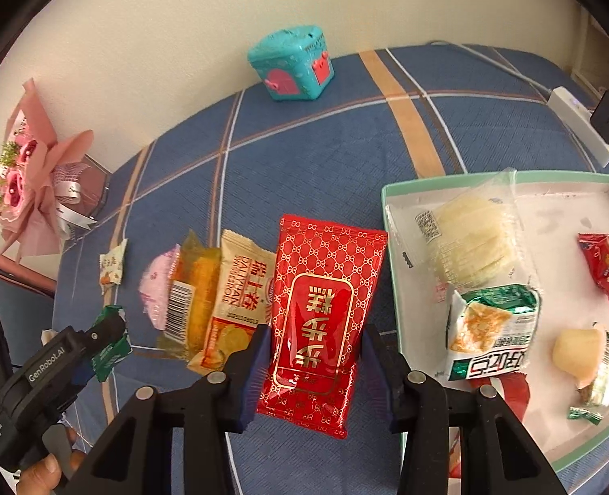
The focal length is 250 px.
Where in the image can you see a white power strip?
(580,121)

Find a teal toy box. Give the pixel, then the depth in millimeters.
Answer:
(294, 69), 228 millimeters

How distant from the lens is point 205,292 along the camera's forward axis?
0.170 metres

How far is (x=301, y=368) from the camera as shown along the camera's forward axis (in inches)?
4.32

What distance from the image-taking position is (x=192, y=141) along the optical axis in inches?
12.91

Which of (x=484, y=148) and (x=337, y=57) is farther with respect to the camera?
(x=337, y=57)

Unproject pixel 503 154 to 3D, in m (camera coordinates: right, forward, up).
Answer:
(0.185, 0.166, 0.093)

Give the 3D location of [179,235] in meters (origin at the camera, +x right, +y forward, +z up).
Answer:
(-0.142, 0.258, 0.015)

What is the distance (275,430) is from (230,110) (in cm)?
40.1

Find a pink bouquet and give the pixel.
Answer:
[29,182]

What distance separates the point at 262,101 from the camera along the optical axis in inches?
12.06

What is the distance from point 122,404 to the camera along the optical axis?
0.211 meters

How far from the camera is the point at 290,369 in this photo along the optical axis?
0.363 ft

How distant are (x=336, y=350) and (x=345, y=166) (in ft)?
0.528

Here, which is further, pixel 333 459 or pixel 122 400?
pixel 122 400

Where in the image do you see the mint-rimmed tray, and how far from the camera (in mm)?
[390,206], 159 mm

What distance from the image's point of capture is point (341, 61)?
29.7 cm

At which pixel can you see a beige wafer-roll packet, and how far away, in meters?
(240, 295), 0.160 meters

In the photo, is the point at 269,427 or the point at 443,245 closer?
the point at 443,245

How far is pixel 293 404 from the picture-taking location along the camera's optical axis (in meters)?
0.107

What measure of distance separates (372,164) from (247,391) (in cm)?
19.7

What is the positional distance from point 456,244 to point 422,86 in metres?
0.221
